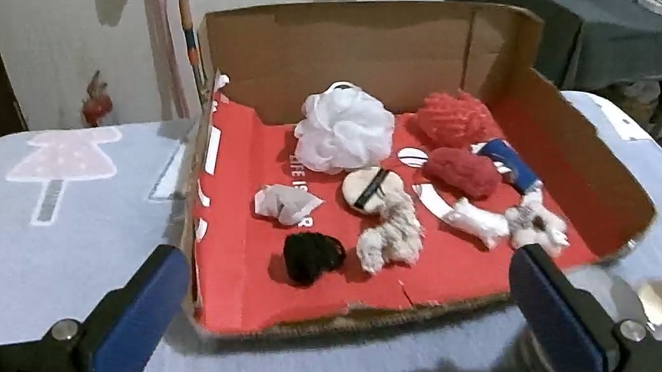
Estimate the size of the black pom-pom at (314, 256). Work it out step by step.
Physical size ≈ 3.6 cm
Edges: (314, 232), (314, 282)
Size in pixels = 282 − 232 = 50 px
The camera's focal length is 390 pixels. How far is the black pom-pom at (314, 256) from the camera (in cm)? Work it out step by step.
Depth = focal length × physical size ÷ size in pixels = 390 × 3.6 ÷ 50 = 28.1 cm
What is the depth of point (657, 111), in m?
1.481
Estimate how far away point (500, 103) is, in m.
0.471
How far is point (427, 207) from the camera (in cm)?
33.9
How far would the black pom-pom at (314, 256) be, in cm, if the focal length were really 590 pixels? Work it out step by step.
Depth = focal length × physical size ÷ size in pixels = 590 × 3.6 ÷ 50 = 42.5 cm
